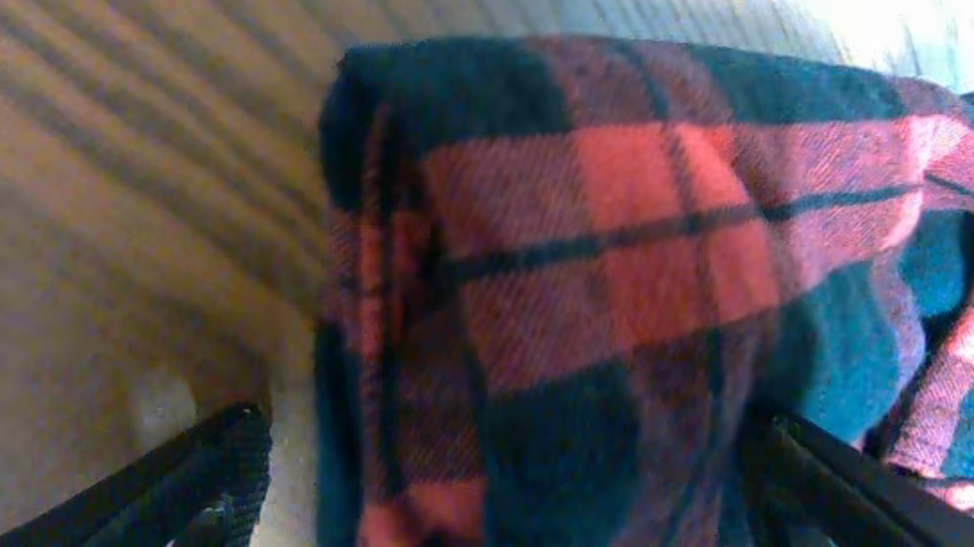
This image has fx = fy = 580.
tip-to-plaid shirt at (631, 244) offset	20 millimetres to the right, then 34 millimetres up, then 1 millimetre forward.
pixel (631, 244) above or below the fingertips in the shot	Above.
